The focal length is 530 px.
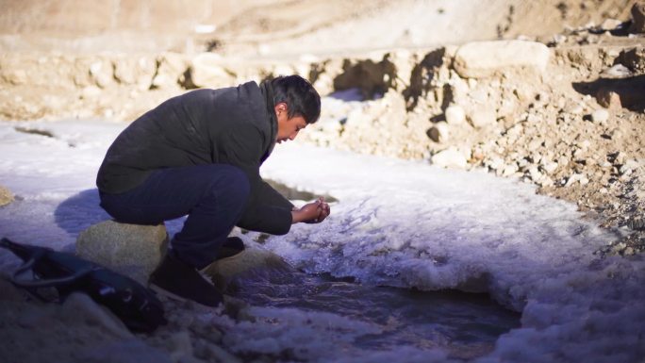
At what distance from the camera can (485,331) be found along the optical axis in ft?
7.86

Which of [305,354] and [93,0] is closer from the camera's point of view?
[305,354]

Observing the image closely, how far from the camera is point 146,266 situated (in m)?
2.46

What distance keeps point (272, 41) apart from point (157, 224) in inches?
471

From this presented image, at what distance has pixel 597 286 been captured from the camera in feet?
8.21

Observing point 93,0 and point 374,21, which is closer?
point 374,21

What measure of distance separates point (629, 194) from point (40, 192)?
176 inches

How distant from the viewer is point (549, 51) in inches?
238

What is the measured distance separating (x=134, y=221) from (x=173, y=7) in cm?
1687

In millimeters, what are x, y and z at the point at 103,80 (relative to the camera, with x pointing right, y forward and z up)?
(-4213, 10180, 1939)

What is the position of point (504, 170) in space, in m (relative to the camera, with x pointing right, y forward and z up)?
(1.74, 5.09, 0.11)

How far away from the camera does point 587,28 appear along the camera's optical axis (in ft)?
26.2

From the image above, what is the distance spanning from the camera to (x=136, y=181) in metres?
2.30

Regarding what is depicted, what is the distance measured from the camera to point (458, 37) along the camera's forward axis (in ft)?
34.6

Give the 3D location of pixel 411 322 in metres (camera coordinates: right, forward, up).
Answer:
(0.41, 2.46, -0.66)

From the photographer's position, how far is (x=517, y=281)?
2703 millimetres

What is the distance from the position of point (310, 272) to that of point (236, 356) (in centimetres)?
116

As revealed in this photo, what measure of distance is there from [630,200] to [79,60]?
9.99 m

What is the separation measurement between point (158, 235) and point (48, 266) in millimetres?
666

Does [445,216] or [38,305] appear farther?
[445,216]

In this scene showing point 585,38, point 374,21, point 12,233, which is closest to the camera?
point 12,233

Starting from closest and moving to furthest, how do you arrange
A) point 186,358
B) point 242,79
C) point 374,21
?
point 186,358 → point 242,79 → point 374,21

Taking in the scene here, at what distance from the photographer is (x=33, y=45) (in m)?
15.8
